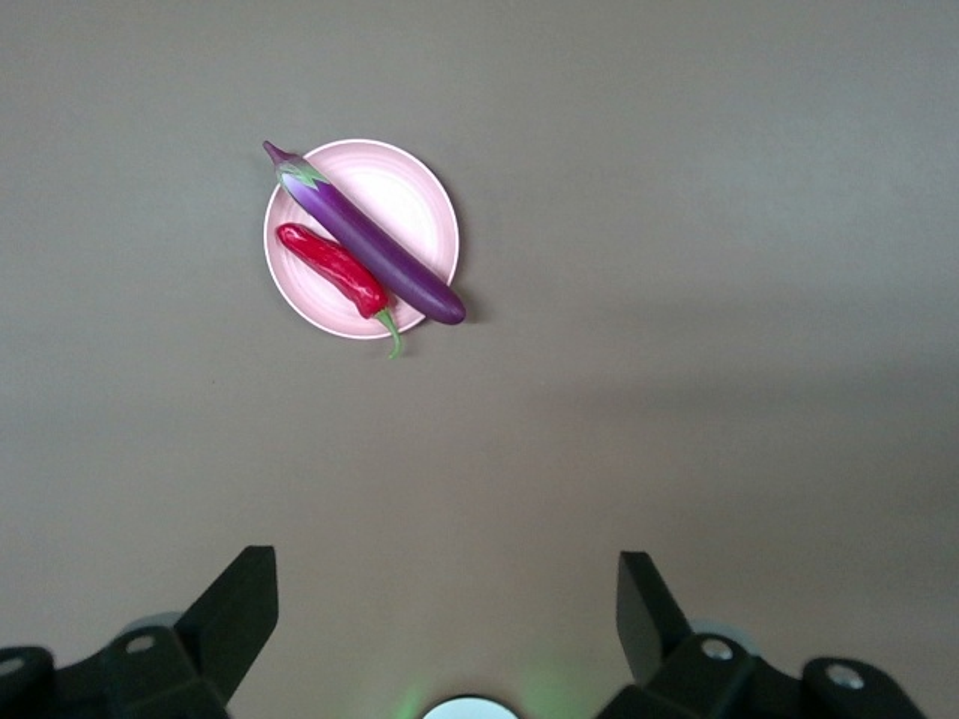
Relative to the camera, where is the eggplant? Axes are x right, y down, z forward; units are inches. (-4.4, -4.9, 21.9)
Suppose the camera sits at the origin with axes x right, y down, z forward. Where, in inches, is the chili pepper? (-5.9, -3.8, 22.8)
